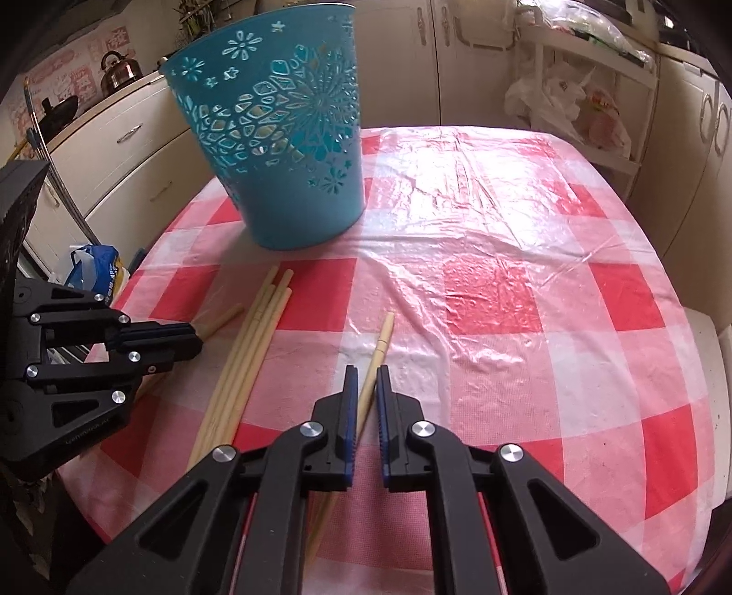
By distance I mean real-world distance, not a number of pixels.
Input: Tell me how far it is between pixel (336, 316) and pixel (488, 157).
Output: Approximately 23.8 centimeters.
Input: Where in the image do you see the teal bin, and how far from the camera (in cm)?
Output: (284, 137), 12.7 centimeters
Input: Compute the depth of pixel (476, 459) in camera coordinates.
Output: Approximately 7.1 centimeters.
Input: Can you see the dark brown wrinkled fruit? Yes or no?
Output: No.
